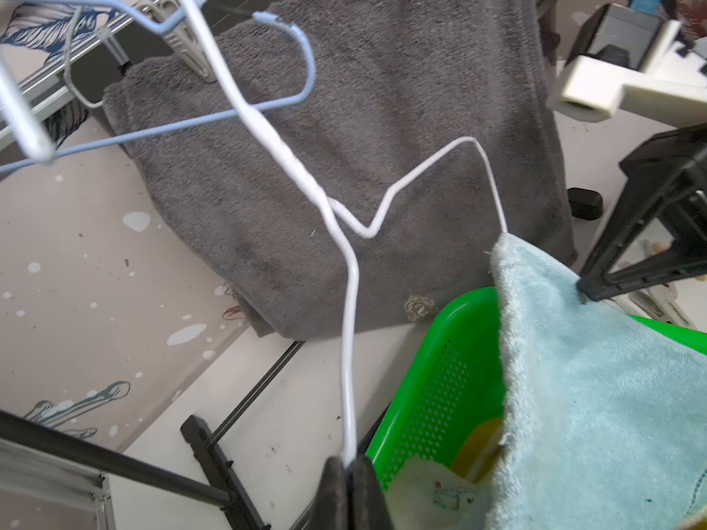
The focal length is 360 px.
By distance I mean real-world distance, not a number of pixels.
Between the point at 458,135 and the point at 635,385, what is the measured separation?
0.727 feet

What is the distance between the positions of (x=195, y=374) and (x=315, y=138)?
1.634 ft

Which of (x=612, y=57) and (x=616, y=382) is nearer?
(x=612, y=57)

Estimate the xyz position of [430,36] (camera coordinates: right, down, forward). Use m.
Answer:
(0.057, -0.161, 0.272)

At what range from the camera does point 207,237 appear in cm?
38.3

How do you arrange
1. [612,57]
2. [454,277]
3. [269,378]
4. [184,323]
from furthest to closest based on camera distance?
[184,323] > [269,378] > [454,277] > [612,57]

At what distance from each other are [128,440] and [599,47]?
2.560 ft

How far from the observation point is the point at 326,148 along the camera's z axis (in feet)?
1.127

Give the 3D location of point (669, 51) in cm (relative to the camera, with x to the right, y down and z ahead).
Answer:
(16.1, -10.2, 18.7)

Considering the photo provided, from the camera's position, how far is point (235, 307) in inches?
26.19

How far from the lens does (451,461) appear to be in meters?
0.367

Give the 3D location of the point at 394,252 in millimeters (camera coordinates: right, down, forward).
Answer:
(48, -14, 425)

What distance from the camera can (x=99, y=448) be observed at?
0.307m

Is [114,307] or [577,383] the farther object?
[114,307]

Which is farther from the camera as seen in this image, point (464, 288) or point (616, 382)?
point (464, 288)

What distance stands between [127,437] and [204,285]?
285 mm

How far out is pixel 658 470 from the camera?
0.760ft

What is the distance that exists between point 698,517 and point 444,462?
0.616 ft

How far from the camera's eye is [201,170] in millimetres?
345

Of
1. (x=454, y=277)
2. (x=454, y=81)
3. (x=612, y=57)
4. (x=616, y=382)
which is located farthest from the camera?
(x=454, y=277)

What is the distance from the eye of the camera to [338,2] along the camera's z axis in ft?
0.881

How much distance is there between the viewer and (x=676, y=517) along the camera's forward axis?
22.7 centimetres

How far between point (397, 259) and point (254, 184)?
0.182 meters
